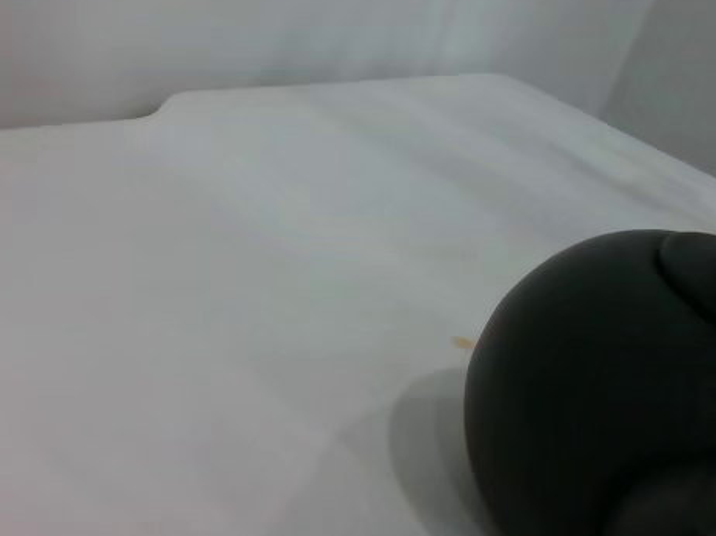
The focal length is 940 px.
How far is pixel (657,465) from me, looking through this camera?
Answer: Pixel (657,465) sits about 20.5 centimetres away.
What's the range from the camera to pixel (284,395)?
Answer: It's 29.2 centimetres away.
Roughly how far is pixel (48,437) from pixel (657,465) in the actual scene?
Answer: I get 14.9 centimetres.
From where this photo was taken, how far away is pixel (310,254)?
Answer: Pixel (310,254) sits about 38.4 centimetres away.
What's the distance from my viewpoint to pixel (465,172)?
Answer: Depth: 53.5 centimetres.
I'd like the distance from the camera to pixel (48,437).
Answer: I'd say 24.1 centimetres.
